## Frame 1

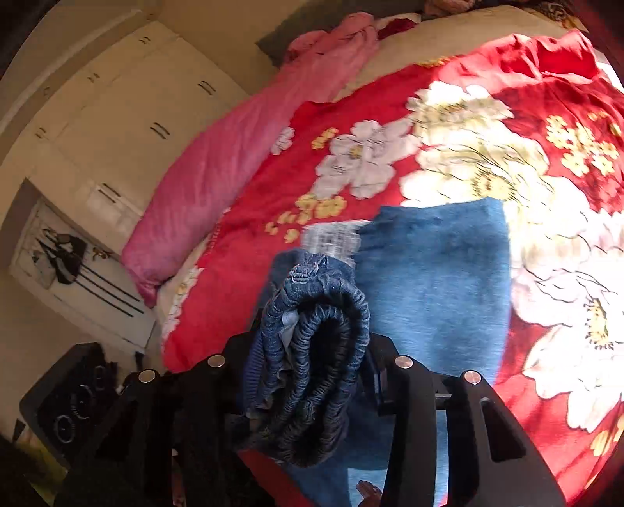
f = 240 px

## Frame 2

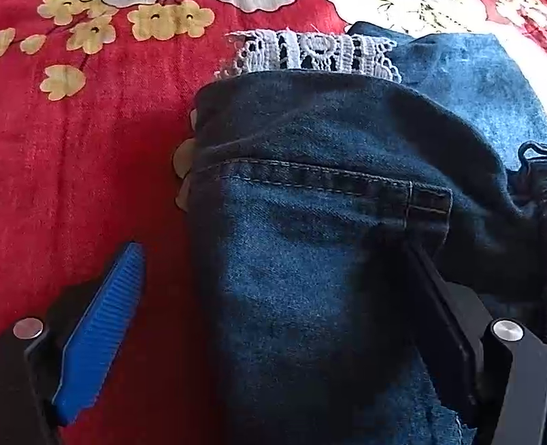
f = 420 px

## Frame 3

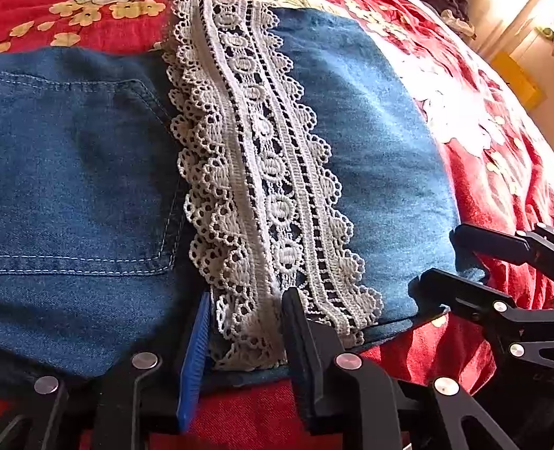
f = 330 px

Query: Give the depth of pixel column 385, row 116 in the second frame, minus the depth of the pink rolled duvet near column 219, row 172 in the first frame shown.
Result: -44.7 cm
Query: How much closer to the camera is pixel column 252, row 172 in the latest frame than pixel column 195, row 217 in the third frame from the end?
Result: 44.8 cm
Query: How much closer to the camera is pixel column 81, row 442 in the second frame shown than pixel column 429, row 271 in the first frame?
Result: 2.7 cm
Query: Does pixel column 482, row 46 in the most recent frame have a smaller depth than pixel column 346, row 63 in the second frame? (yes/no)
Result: no
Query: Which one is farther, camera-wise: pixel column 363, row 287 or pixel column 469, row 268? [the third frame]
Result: pixel column 469, row 268
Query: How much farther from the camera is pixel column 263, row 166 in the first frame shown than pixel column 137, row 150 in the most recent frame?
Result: 46.7 cm
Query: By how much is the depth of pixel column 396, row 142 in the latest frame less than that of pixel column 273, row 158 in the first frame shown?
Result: 39.2 cm
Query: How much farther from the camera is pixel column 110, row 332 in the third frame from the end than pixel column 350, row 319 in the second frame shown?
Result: 187.4 cm
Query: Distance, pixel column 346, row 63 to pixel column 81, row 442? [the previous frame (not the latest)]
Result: 16.6 cm
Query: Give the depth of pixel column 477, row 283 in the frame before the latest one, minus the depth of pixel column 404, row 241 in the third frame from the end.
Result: -4.3 cm
